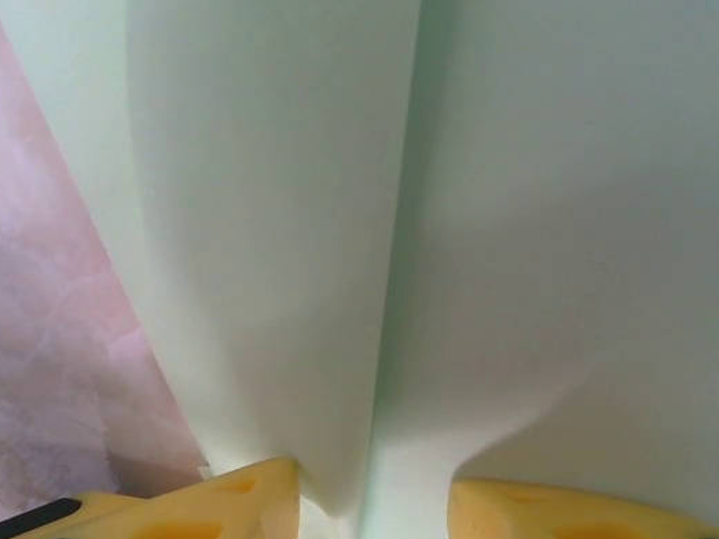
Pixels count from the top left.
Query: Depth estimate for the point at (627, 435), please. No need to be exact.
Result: 0.06 metres
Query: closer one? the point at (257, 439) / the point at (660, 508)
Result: the point at (660, 508)
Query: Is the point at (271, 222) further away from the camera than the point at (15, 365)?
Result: no
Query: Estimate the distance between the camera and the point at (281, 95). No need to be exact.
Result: 0.06 metres
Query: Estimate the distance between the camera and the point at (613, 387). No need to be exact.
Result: 0.06 metres
